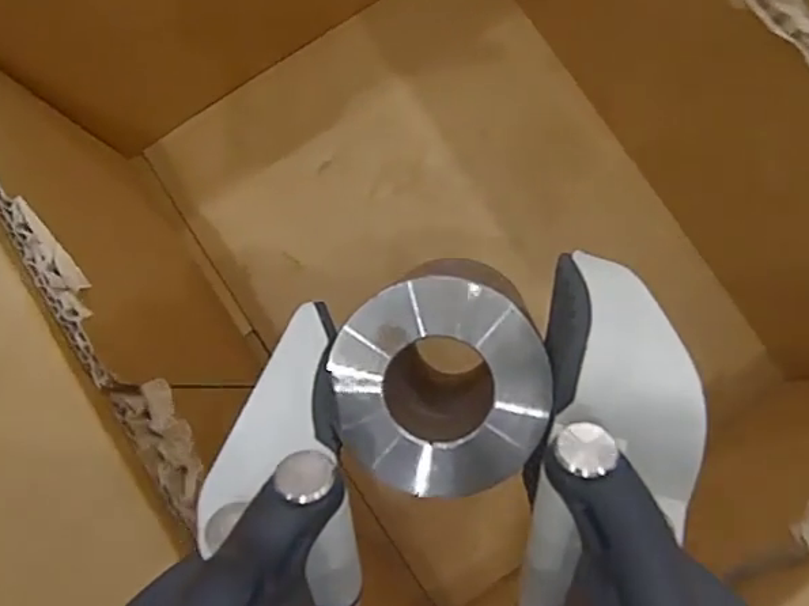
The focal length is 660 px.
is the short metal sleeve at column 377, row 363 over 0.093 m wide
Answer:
nope
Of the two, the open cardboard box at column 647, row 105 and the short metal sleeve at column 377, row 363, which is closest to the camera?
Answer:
the short metal sleeve
